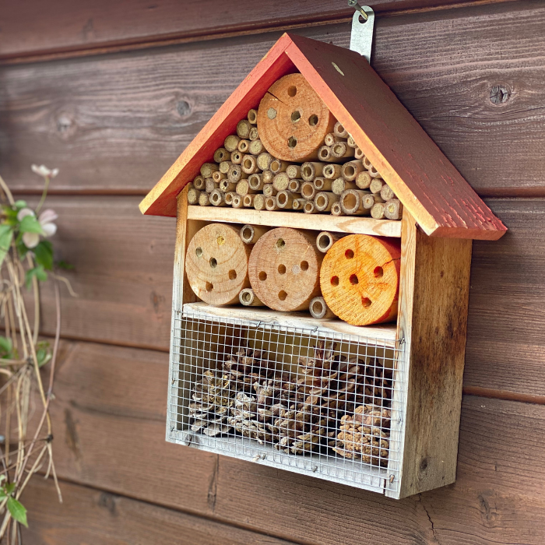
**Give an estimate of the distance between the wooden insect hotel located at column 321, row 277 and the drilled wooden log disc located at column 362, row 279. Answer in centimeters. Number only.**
3.4

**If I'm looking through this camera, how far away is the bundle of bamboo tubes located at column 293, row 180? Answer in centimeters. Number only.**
76.0

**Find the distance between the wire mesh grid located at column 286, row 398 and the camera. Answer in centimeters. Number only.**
78.7

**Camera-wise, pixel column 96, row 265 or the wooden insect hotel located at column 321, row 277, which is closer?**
wooden insect hotel located at column 321, row 277

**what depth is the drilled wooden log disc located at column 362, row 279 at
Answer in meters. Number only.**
0.722

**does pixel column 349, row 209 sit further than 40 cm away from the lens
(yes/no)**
yes

